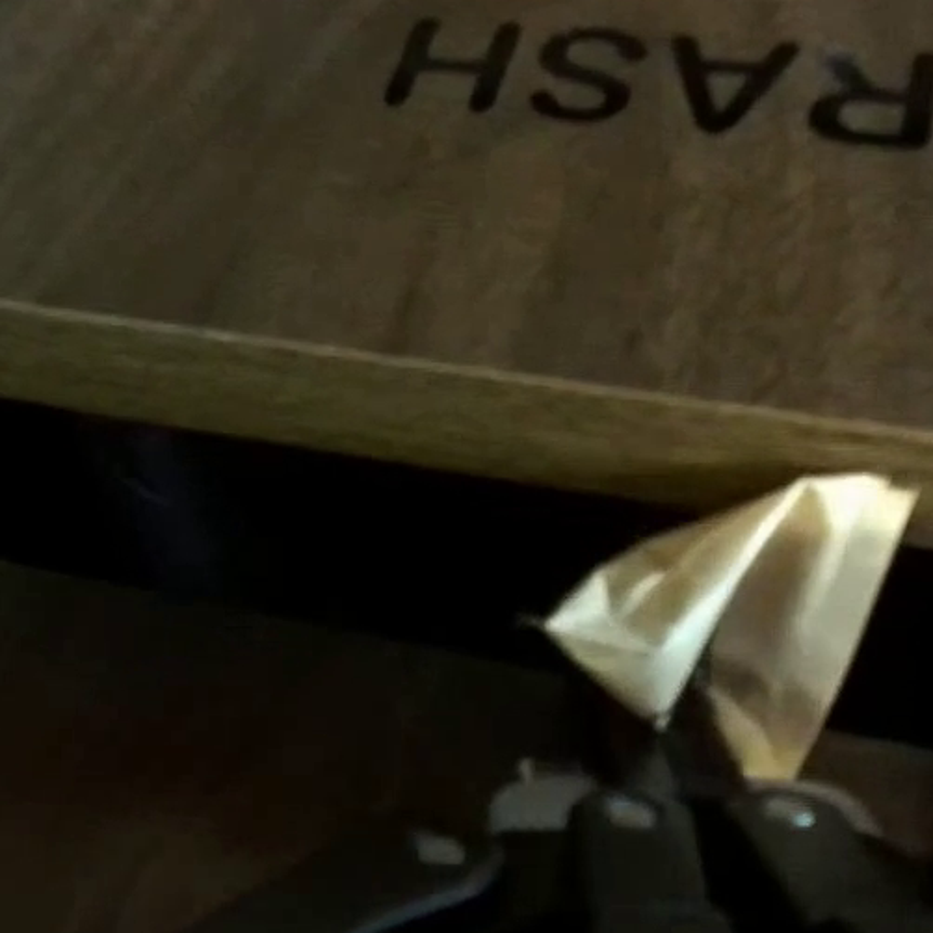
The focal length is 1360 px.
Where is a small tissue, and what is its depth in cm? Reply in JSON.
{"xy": [790, 612], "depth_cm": 14.6}
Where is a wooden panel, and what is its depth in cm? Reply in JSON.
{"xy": [223, 166], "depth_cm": 17.3}
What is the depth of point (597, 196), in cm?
16.0
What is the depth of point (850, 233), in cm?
15.2
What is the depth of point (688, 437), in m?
0.147
